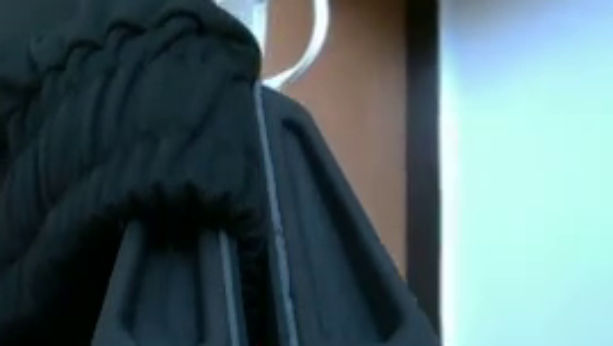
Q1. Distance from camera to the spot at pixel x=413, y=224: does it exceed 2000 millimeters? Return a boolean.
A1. false

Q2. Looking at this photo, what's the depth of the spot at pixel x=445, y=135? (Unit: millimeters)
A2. It's roughly 1262 millimeters from the lens.

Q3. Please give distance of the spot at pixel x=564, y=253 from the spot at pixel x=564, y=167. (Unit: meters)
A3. 0.115 meters

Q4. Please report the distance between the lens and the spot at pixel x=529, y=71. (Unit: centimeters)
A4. Its depth is about 113.3 centimeters.

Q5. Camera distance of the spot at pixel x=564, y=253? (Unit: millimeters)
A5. Roughly 1051 millimeters from the viewpoint.

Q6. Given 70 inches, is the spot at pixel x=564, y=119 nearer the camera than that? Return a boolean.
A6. true

